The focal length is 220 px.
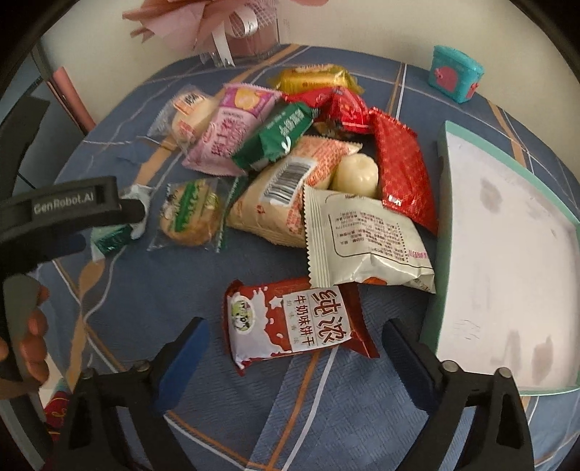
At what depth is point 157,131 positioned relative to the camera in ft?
0.633

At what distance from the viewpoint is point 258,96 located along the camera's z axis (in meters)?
0.162

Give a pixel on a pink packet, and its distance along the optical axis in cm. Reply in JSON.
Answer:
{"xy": [232, 127], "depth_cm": 15.7}

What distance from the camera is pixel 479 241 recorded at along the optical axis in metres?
0.138

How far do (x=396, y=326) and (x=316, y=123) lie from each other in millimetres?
182

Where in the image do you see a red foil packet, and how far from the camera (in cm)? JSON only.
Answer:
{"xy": [402, 170], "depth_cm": 14.6}

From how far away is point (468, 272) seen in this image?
131 millimetres

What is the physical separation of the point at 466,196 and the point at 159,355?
24.5 cm

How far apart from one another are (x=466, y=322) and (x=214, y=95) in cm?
39.1

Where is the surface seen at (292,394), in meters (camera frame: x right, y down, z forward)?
(-0.001, 0.084, 0.115)

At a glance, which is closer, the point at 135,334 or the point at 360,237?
the point at 360,237

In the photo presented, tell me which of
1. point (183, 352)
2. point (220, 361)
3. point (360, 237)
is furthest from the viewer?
point (220, 361)

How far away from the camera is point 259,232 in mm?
142

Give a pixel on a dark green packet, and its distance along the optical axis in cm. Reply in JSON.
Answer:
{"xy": [276, 138], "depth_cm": 13.6}

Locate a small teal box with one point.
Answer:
[455, 73]

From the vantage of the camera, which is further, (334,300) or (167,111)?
(167,111)

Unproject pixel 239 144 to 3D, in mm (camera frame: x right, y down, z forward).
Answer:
(-44, -89, 162)

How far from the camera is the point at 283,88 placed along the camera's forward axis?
0.624ft

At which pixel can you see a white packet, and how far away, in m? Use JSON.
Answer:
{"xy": [366, 239], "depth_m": 0.104}

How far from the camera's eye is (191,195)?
0.501 feet

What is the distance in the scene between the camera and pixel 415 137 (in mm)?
182

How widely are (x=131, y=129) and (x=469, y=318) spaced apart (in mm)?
493
